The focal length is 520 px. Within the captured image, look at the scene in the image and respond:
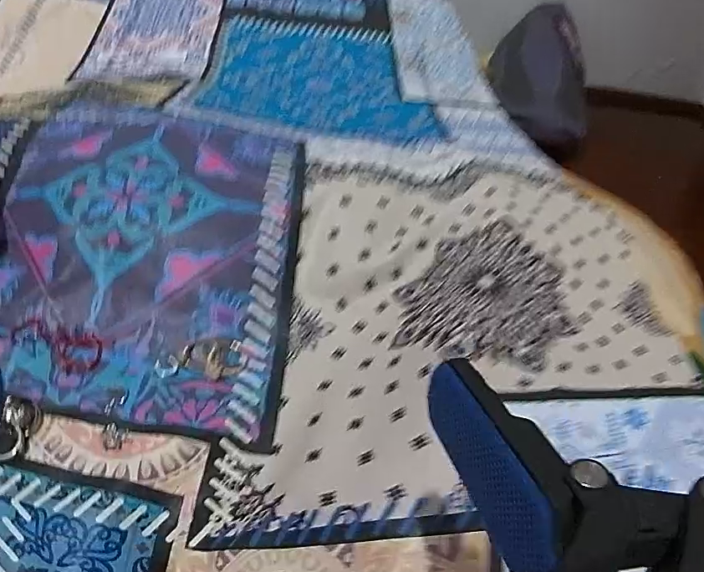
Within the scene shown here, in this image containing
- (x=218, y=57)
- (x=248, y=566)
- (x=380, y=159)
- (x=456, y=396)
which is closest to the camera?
(x=456, y=396)

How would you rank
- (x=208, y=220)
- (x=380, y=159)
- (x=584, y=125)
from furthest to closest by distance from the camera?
(x=584, y=125) → (x=380, y=159) → (x=208, y=220)

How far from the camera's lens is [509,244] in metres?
0.273

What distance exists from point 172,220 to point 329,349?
11.7 centimetres

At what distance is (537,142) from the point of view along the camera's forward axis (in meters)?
1.347

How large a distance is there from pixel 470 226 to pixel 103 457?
0.753ft

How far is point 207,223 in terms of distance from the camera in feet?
0.936

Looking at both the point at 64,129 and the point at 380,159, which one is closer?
the point at 64,129

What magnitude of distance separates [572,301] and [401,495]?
0.142m

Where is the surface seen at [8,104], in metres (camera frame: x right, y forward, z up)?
(-0.380, 0.461, 0.202)

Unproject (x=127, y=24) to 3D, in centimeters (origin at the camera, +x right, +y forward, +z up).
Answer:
(-28.9, 58.2, 35.3)

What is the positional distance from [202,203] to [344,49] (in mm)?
409

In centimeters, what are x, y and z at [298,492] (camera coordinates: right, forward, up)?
(-1.7, 19.6, -8.3)

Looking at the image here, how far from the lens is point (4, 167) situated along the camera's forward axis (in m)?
0.295

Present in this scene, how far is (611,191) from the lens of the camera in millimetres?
1382

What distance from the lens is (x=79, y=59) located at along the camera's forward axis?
0.543m

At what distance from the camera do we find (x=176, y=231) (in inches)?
11.03

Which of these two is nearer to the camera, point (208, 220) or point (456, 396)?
point (456, 396)

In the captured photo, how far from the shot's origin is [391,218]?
31.2 centimetres

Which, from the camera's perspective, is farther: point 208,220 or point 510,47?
point 510,47

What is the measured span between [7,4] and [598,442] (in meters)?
0.805

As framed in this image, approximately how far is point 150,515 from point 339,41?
1.947ft

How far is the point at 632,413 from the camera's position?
0.194 m
